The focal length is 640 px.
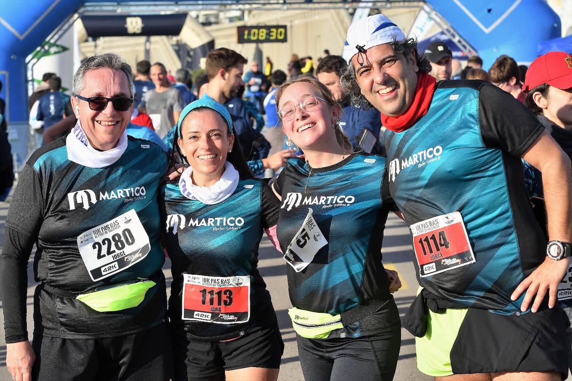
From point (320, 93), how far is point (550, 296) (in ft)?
4.24

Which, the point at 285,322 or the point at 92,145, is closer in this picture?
the point at 92,145

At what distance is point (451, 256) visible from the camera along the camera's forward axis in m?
2.41

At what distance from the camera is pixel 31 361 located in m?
2.64

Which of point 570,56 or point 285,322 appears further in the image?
point 285,322

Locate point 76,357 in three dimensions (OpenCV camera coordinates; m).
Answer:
(-0.87, 0.69, 2.65)

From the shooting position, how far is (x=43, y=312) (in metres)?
2.70

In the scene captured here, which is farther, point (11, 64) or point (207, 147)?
point (11, 64)

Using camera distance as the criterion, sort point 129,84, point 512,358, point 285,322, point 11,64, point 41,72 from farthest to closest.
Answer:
point 41,72 > point 11,64 > point 285,322 > point 129,84 > point 512,358

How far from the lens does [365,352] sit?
2.69 metres

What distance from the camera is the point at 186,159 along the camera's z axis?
3.15 meters

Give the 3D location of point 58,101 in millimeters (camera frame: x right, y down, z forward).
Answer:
(-4179, -1630, 11703)

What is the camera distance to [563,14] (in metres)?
19.2

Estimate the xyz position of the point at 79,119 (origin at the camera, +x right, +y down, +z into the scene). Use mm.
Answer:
(-890, -306, 2748)

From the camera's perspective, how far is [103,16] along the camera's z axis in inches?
764

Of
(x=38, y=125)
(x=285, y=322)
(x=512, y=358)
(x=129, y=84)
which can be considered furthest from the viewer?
(x=38, y=125)

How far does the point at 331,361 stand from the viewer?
2.79 metres

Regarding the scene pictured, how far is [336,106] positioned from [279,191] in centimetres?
48

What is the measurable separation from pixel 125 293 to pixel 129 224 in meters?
0.29

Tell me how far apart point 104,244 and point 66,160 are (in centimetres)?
38

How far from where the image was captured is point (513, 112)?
2.26 metres

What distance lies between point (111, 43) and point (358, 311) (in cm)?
5080

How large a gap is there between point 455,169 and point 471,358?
730 millimetres
